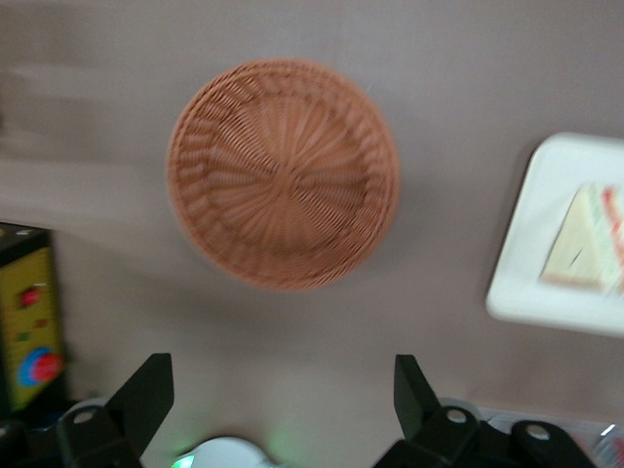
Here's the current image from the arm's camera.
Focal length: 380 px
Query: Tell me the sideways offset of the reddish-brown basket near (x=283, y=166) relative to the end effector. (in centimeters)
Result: left by 2.8
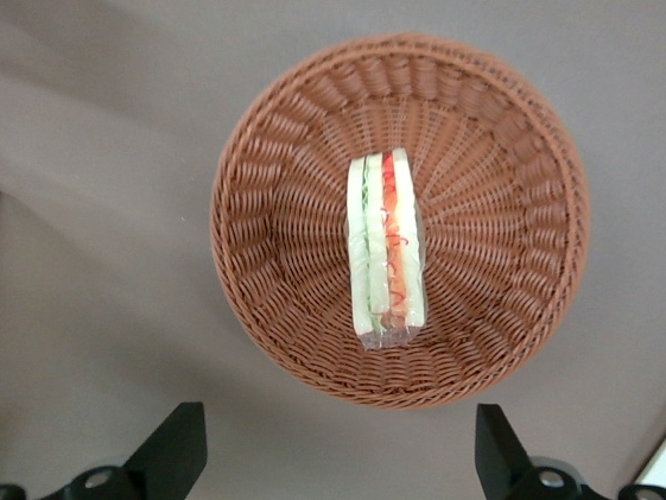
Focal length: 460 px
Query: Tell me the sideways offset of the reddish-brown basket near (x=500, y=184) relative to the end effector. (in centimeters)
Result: right by 11.5
